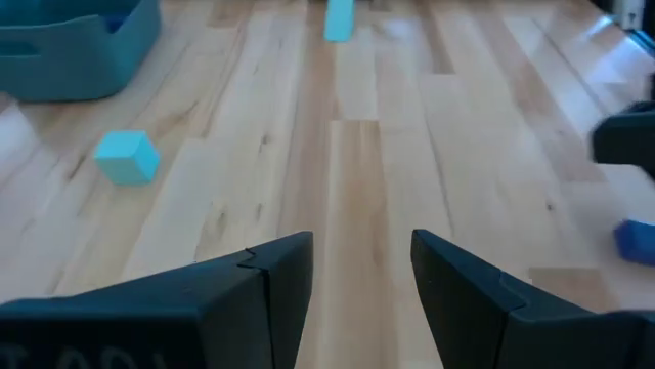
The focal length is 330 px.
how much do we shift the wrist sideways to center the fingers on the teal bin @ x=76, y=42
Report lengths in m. 0.229 to the left
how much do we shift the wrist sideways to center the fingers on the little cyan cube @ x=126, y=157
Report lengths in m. 0.160 to the left
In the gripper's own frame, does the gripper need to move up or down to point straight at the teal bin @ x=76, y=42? up
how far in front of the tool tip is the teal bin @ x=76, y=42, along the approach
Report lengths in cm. 21.0
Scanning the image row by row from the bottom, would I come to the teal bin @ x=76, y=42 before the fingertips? no
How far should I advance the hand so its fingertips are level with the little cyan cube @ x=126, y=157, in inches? 5.4
